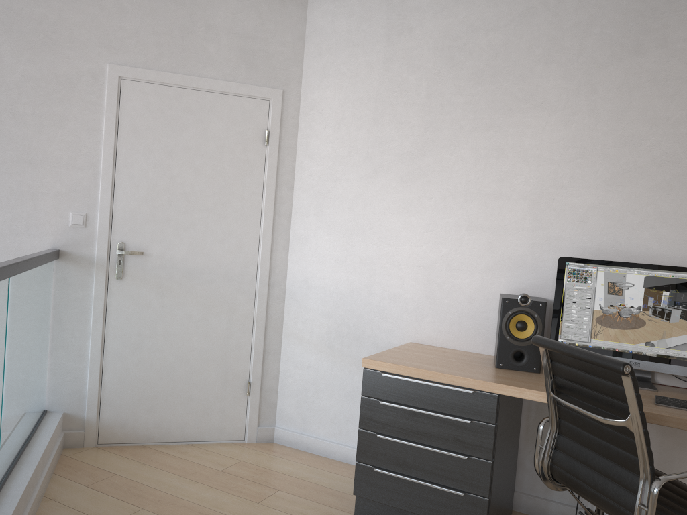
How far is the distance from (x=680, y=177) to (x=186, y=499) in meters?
2.70

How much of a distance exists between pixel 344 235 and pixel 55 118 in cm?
169

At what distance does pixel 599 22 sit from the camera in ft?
9.20

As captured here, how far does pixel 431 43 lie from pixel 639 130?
1.14 metres

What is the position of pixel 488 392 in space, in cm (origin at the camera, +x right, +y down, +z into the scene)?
(60, 56, 246)

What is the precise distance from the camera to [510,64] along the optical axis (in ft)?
9.83

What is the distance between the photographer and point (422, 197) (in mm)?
3214

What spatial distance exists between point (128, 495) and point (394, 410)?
132cm

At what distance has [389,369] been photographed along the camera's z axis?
2.65 meters

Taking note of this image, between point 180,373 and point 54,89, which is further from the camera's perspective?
point 180,373

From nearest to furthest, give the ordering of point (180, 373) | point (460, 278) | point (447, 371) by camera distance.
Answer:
point (447, 371), point (460, 278), point (180, 373)

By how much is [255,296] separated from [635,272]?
2062 millimetres

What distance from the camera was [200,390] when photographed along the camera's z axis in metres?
3.51

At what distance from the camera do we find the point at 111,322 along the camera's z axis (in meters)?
3.34

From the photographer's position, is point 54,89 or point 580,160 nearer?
point 580,160

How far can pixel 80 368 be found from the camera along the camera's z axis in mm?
3309

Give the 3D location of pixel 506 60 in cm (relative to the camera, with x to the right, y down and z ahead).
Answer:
(83, -99, 300)

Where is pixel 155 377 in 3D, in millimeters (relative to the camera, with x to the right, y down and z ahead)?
(-1084, 690, 3427)

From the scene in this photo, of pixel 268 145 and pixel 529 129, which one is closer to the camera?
pixel 529 129

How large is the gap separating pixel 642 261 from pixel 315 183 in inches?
70.5

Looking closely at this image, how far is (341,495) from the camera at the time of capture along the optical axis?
2.98 meters

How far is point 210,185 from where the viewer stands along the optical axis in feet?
11.3

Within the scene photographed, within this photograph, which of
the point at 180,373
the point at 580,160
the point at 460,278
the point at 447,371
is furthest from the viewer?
the point at 180,373
